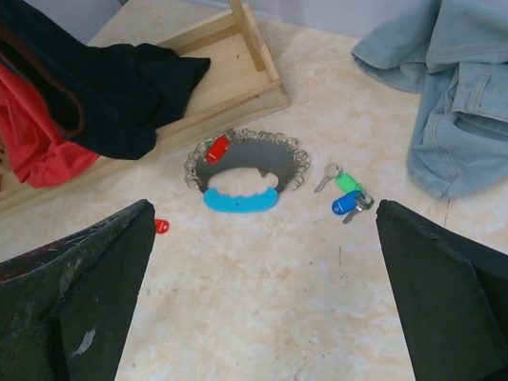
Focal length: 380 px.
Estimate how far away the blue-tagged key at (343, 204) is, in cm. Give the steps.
Physical size ≈ 3.7 cm
Opposite edges: (332, 211), (356, 198)
Size in pixels = √((356 − 332)² + (211 − 198)²) = 27 px
Distance from the camera = focal length × physical size / size in pixels = 380 × 3.7 / 27 = 52.1 cm
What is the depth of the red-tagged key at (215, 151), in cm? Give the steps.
Physical size ≈ 5.2 cm
Opposite edges: (207, 162), (226, 137)
Size in pixels = √((226 − 207)² + (162 − 137)²) = 31 px
Distance from the camera = focal length × physical size / size in pixels = 380 × 5.2 / 31 = 63.7 cm
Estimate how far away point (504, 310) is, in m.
0.07
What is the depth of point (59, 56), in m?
0.49
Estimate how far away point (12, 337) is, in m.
0.07
